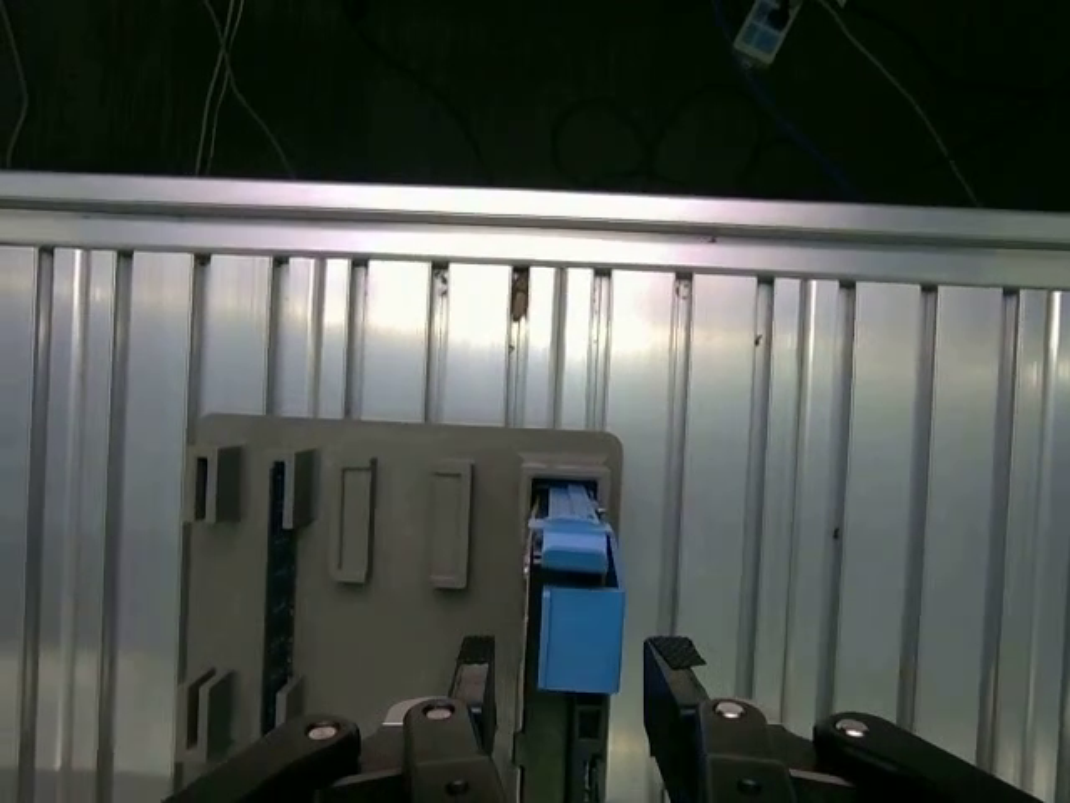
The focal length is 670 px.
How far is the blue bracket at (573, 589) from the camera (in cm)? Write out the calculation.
Physical span: about 2.0 cm
Endpoints: (542, 591), (621, 587)
Span in the image = sqrt((621 - 542)^2 + (591 - 587)^2) = 79 px
Distance = focal length * physical span / span in the image = 670 * 2.0 / 79 = 17.0 cm
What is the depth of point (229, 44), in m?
1.171
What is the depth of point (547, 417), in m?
0.327
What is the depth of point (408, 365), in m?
0.328
